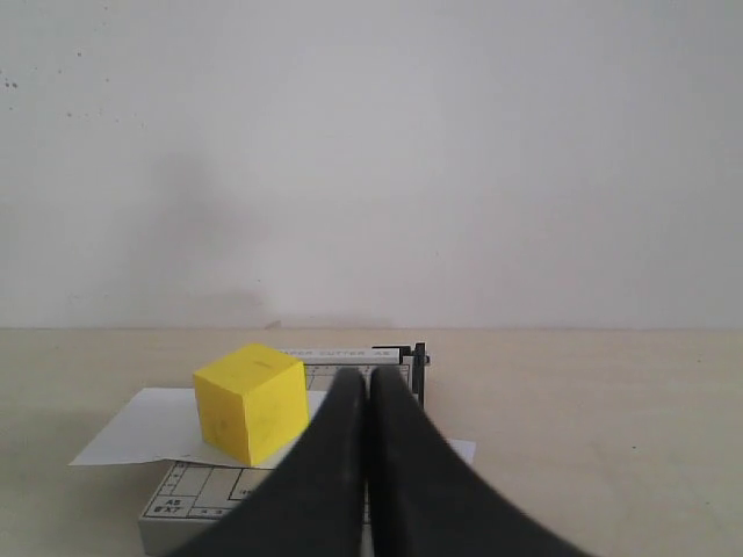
> Between the cube located at (251, 391) and the image centre, which has the smaller pixel x-coordinate, the object or the centre?
the object
> Gust hitting the cube located at (251, 391) on its outward-facing side: would it move right or left in the photo?
right
